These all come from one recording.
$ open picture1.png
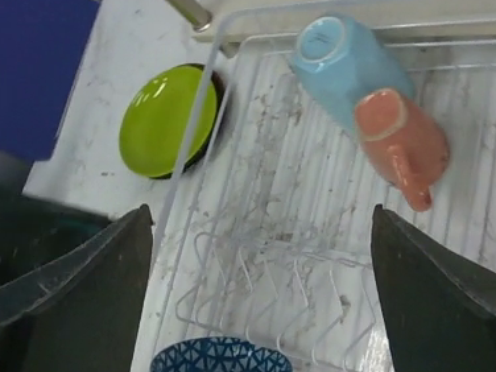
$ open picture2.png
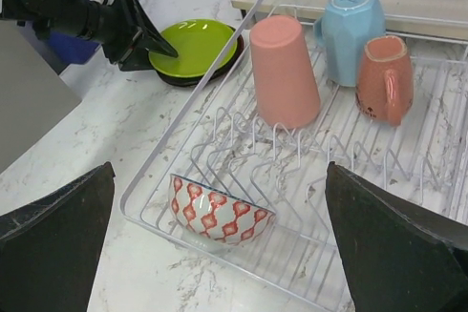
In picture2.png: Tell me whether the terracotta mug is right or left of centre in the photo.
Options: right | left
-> right
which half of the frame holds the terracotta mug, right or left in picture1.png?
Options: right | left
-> right
